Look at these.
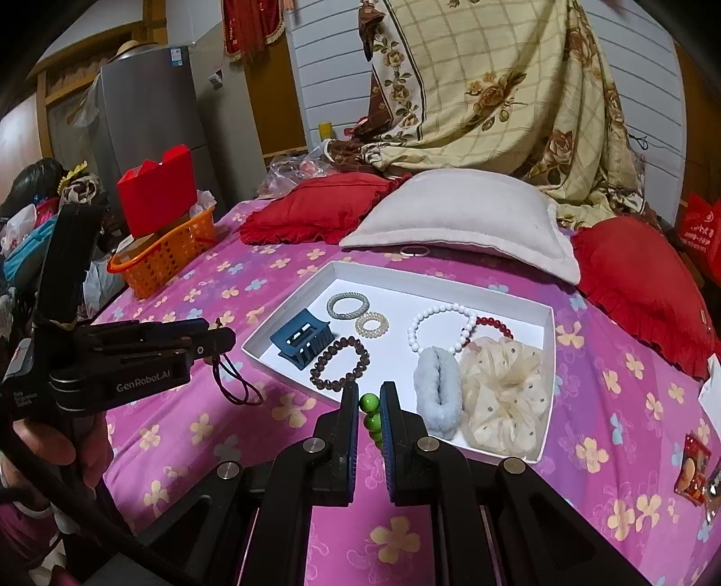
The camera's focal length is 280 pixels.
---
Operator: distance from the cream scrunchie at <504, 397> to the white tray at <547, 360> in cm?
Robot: about 8.5 cm
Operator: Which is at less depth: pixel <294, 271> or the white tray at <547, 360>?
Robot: the white tray at <547, 360>
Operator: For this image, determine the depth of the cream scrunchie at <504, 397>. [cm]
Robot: about 21.9 cm
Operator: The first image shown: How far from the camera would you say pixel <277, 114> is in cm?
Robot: about 108.8 cm
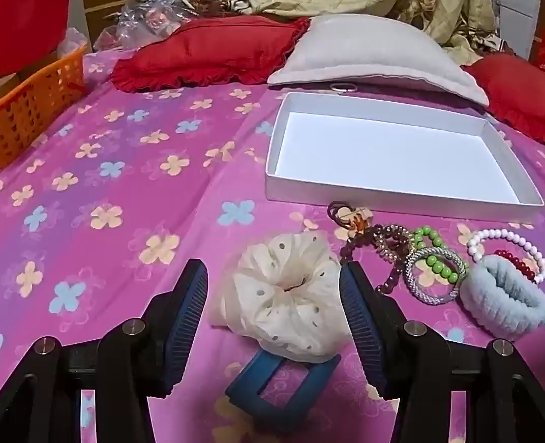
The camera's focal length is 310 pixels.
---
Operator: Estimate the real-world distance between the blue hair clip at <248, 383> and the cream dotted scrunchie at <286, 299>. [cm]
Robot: about 5.8 cm
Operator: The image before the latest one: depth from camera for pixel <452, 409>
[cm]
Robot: about 20.2 cm
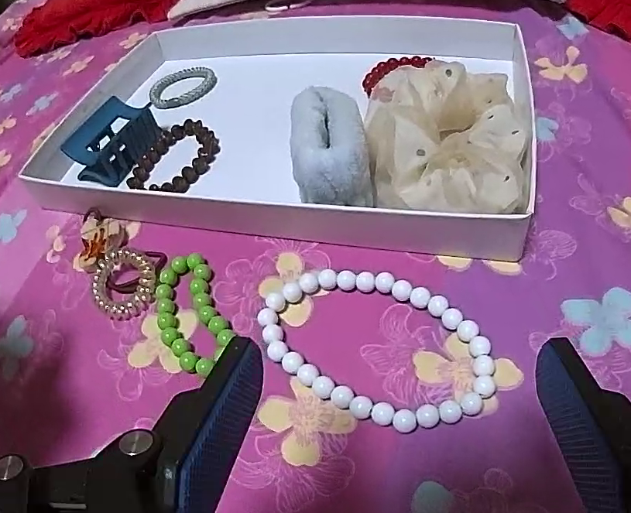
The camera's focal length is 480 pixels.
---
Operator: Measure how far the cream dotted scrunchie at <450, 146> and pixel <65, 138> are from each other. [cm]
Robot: about 28.9 cm
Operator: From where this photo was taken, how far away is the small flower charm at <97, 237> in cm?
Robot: about 27.1 cm
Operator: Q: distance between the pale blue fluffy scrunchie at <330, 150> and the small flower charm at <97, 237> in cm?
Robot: about 15.5 cm
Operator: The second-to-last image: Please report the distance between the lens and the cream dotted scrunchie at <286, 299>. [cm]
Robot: about 18.7 cm
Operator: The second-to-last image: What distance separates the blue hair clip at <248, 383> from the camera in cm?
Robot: about 17.1 cm
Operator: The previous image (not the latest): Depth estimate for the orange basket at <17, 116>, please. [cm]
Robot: about 34.7 cm
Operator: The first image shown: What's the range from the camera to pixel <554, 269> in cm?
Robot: about 34.0 cm
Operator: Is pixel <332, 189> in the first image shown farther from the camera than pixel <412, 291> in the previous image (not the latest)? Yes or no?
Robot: yes
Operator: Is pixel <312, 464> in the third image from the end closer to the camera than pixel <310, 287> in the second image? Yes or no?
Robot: yes
